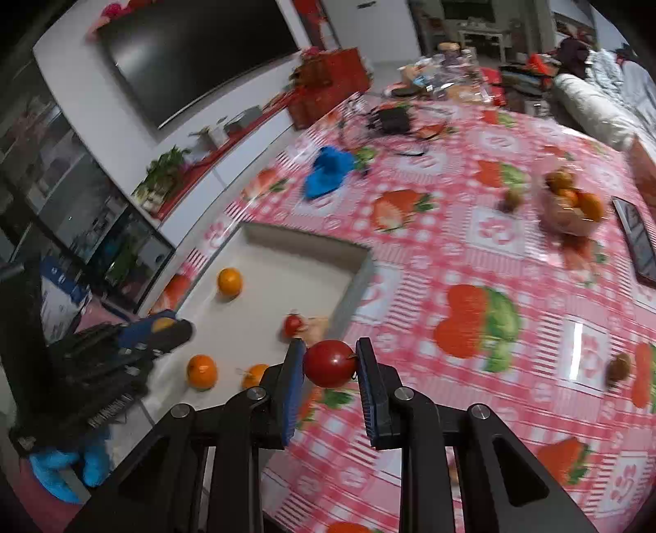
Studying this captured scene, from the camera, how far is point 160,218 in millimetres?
1231

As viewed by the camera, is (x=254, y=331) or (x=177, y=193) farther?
(x=177, y=193)

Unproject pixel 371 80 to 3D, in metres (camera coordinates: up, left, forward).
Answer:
(2.419, -0.491, 2.336)

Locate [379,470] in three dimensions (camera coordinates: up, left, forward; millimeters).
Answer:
(-151, -39, 158)

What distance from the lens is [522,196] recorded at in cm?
25.6

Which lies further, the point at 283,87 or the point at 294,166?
the point at 283,87

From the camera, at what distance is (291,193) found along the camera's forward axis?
0.40 m

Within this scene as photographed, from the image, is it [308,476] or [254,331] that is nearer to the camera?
[308,476]

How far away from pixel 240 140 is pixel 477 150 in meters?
1.72

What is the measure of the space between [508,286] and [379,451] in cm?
19.4

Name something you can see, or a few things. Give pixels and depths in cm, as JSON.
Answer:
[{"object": "tablecloth", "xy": [472, 246], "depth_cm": 24.3}, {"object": "red tomato", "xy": [330, 363], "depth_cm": 10.7}]

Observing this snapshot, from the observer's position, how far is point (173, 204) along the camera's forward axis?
1281mm

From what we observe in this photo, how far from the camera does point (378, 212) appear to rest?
31.3 cm

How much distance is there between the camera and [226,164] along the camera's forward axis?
1.53 m

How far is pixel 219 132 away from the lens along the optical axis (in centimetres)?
149.3

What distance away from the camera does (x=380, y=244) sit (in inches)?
11.16

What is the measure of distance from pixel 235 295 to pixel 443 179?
324mm

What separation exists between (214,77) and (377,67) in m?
3.00
